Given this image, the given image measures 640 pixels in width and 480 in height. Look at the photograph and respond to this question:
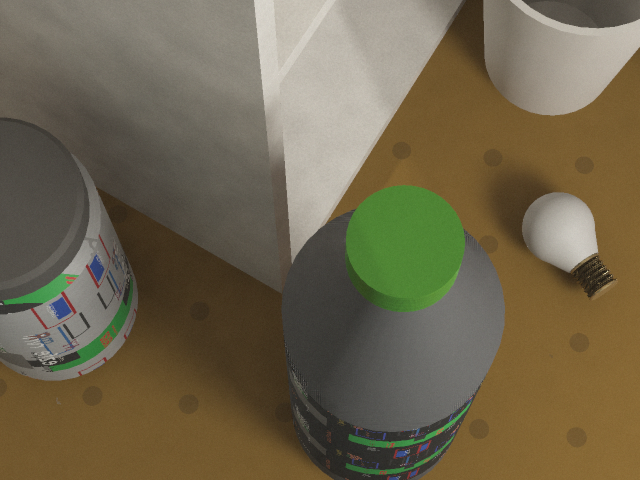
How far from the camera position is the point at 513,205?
1.879ft

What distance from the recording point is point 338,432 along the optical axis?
0.440 m

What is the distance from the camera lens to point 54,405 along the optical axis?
54.7 centimetres

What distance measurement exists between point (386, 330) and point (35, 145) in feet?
0.474

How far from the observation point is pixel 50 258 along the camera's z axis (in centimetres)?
43.6

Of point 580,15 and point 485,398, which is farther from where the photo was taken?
point 580,15

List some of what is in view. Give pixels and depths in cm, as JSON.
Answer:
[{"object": "bulb", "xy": [567, 240], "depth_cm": 54.1}]

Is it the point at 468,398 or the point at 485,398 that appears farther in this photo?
the point at 485,398

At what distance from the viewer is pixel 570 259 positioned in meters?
0.544

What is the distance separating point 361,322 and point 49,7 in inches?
5.28

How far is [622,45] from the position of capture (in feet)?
1.660

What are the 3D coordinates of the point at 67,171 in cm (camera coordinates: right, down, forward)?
(-8.1, -2.2, 44.5)

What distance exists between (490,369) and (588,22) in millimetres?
159

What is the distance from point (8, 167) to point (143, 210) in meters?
0.125

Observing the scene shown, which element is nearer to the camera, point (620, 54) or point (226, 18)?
point (226, 18)

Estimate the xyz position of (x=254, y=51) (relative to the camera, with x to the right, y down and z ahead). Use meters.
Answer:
(-0.017, -0.048, 0.352)

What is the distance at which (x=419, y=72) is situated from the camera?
58.9 cm

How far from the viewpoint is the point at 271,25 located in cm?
34.9
